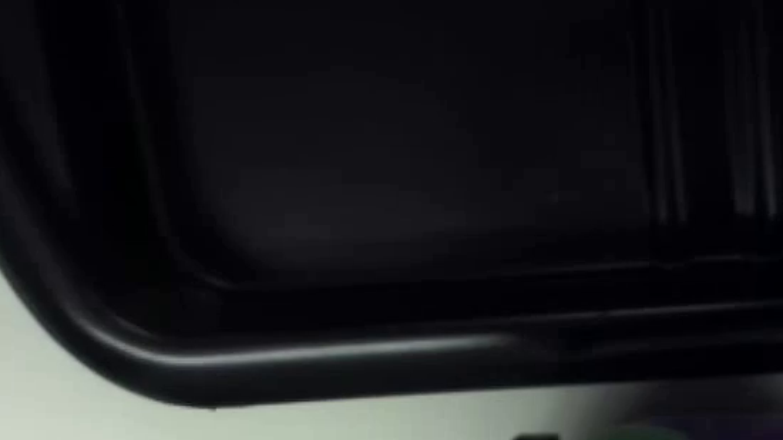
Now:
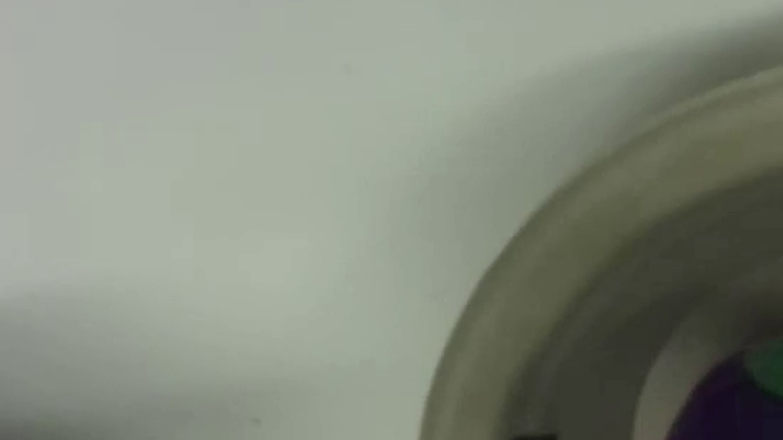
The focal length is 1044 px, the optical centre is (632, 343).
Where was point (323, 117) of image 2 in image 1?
out of view
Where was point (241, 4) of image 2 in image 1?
out of view
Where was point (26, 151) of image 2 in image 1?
out of view
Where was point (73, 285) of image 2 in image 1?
out of view
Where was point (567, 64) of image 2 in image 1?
out of view
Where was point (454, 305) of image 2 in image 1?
out of view
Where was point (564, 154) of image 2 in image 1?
out of view
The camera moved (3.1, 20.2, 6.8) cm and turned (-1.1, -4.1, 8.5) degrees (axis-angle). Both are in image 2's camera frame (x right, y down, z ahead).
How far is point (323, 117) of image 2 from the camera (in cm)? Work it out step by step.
Match in image 1: out of view, so can't triangulate
Depth ≈ 19.7 cm
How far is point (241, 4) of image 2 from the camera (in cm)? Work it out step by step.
Match in image 1: out of view, so can't triangulate
Depth ≈ 19.3 cm
